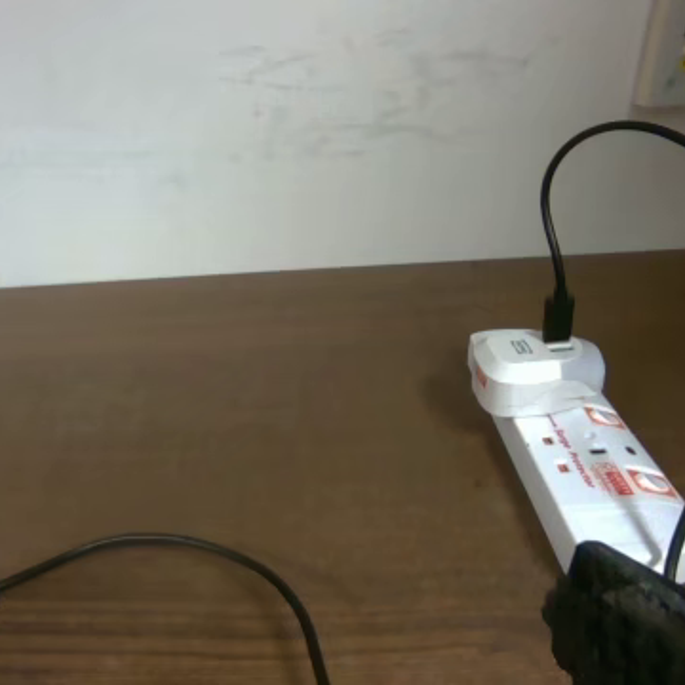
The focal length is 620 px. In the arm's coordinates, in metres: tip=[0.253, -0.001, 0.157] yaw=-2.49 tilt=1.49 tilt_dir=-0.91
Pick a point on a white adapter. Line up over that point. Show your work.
White adapter: at (607, 501)
Where the gripper would land: below the image
Gap right in the image ≈ 0.148 m
Gap up in the image ≈ 0.154 m
Image right, in the arm's axes = (cos(yaw), sin(yaw)) = (cos(-2.49), sin(-2.49)) = (-0.795, -0.606)
Image up, in the arm's axes = (-sin(yaw), cos(yaw)) = (0.606, -0.795)
Move = gap right × image right + gap up × image up = 0.148 × (-0.795, -0.606) + 0.154 × (0.606, -0.795) = (-0.024, -0.212) m
New position = tip + move = (0.253, -0.001) + (-0.024, -0.212) = (0.229, -0.213) m
Distance to move = √((-0.024)² + (-0.212)²) = 0.213 m
Lined up to begin with (within 0.02 m)? 0.213 ≥ 0.02, so no
